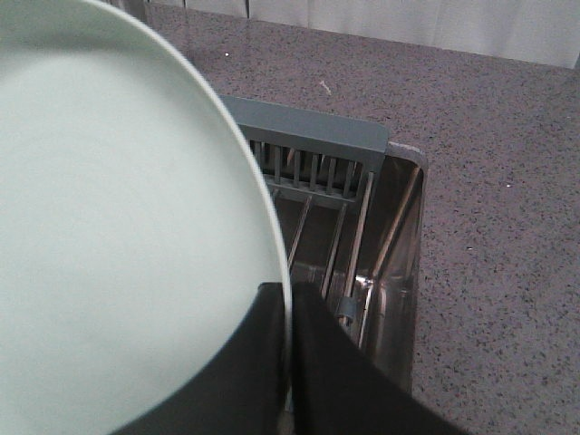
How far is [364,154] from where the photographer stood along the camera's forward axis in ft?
1.24

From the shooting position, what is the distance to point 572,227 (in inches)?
12.43

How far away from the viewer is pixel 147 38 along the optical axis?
0.416 feet

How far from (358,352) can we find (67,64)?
0.14m

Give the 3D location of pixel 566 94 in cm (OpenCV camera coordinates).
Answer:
(26.6, -9.8, 42.9)

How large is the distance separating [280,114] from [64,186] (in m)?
0.27

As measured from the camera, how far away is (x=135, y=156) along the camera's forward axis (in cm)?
14.6

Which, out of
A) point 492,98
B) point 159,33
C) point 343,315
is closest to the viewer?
point 343,315

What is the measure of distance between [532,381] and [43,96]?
0.27m

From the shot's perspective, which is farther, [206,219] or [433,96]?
[433,96]

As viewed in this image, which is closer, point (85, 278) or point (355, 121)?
point (85, 278)

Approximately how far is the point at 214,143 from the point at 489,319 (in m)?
0.21

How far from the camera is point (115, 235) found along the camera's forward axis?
148 mm

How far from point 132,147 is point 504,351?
0.23m

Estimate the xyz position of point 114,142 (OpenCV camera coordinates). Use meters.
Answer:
(-0.057, -0.018, 0.149)

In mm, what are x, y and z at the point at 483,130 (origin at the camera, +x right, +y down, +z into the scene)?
(171, -59, 392)

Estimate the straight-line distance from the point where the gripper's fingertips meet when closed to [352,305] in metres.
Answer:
0.18

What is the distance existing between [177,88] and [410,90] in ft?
1.12

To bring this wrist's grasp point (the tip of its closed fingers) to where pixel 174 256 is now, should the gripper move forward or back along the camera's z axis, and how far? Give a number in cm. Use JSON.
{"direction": "forward", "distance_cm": 2.0}

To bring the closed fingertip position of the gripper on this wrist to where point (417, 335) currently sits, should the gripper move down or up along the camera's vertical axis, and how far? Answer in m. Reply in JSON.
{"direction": "down", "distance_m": 0.050}

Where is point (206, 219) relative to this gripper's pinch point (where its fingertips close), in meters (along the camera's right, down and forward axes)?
(-0.025, -0.023, 0.017)

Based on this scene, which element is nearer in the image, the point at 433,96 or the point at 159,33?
the point at 433,96

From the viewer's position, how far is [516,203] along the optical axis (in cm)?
33.2

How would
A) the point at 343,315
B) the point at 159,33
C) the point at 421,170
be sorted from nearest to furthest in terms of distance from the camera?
the point at 343,315, the point at 421,170, the point at 159,33

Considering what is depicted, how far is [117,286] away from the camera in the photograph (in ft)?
0.48

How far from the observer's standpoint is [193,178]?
0.456 ft

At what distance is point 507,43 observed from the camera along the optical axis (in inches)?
18.47
